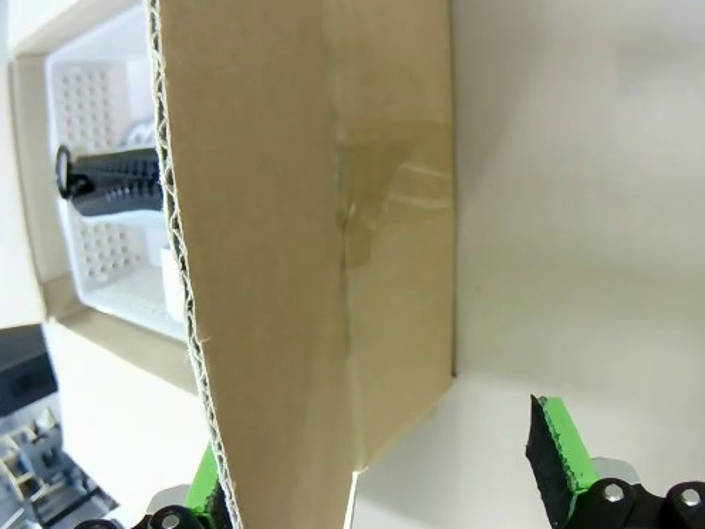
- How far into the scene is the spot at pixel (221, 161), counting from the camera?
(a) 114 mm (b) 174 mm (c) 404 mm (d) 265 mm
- a
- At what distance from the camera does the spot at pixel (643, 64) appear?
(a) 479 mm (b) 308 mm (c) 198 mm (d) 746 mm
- c
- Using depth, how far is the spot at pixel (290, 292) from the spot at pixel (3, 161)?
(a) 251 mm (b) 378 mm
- b
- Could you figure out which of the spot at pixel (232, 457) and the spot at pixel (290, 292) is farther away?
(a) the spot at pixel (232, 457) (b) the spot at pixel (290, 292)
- b
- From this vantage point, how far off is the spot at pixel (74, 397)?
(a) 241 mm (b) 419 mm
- b
